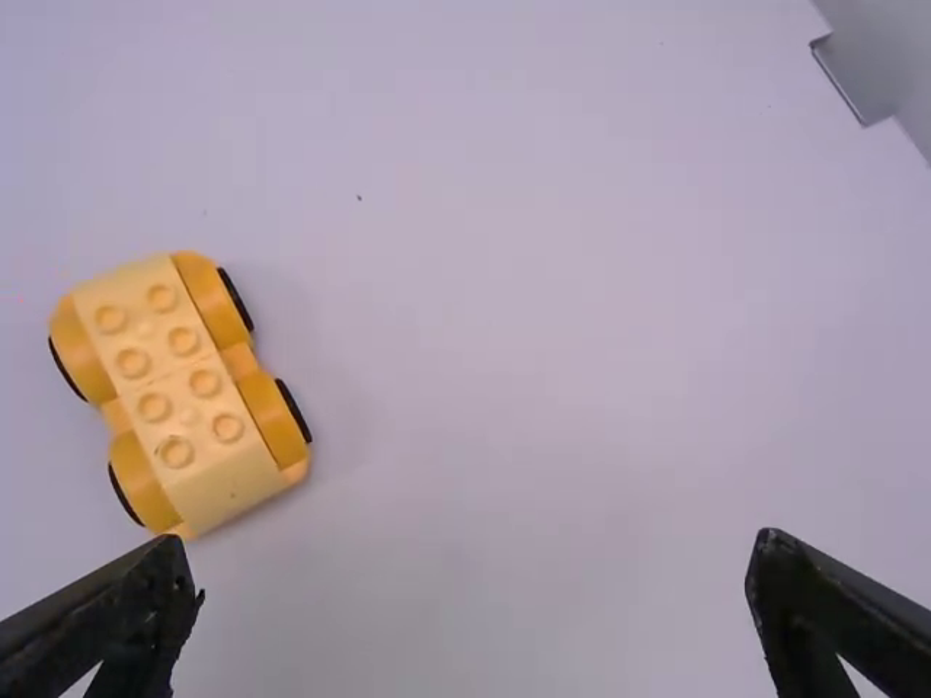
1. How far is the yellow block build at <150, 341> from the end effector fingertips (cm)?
13.6
